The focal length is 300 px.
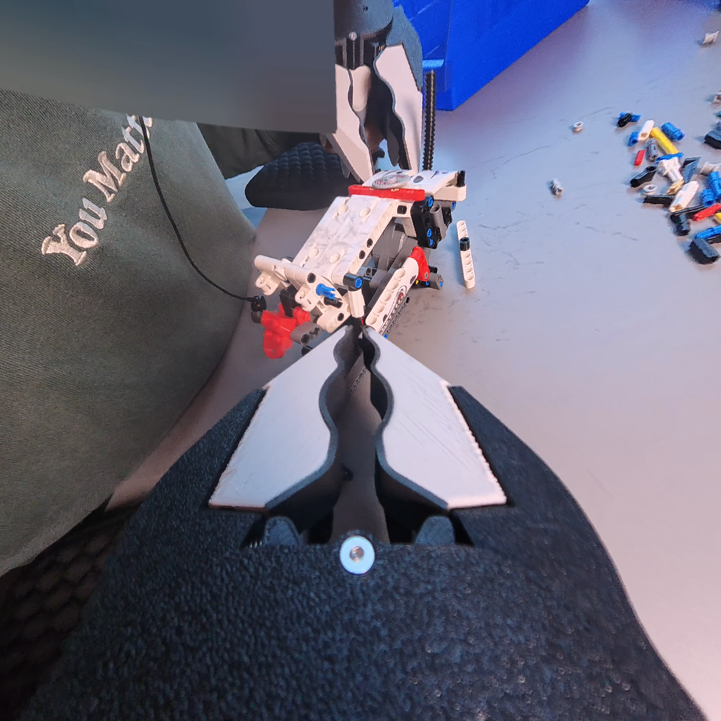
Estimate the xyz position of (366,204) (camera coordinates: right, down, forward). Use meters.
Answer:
(0.003, -0.089, 0.172)

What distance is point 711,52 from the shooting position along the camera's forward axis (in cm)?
27.9

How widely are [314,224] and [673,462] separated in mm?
347

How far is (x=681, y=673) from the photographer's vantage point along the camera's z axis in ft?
0.35

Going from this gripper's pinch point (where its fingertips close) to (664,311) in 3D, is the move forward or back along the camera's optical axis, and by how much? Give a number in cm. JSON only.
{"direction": "forward", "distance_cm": 2.1}

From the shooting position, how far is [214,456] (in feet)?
0.24

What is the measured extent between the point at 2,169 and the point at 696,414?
37.2 centimetres

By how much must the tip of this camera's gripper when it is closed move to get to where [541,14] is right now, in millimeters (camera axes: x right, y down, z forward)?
(222, -410, 219)

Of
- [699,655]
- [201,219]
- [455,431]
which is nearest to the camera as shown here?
[455,431]

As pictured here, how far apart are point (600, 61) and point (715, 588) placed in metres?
0.48

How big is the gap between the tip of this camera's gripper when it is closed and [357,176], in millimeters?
138

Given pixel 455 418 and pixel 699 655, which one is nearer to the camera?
pixel 455 418

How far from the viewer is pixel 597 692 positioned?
0.04 metres

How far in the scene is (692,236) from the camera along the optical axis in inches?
7.56

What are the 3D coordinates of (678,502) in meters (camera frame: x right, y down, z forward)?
(0.137, 0.061, 0.131)

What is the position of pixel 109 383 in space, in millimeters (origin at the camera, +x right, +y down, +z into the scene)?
(-169, 16, 204)

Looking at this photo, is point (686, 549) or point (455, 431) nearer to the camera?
point (455, 431)

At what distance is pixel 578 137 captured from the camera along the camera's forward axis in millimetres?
277

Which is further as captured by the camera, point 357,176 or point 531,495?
point 357,176

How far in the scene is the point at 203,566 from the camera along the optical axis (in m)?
0.05

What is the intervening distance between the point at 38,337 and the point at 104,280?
0.168 ft

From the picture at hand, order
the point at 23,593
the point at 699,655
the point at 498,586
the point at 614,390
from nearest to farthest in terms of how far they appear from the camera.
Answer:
the point at 498,586, the point at 699,655, the point at 614,390, the point at 23,593

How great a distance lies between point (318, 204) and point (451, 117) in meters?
0.20

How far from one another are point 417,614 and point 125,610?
0.05m

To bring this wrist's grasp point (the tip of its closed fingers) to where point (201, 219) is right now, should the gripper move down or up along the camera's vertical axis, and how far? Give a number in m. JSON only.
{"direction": "up", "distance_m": 0.116}

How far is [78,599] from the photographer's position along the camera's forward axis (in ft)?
0.57

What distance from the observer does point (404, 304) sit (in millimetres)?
197
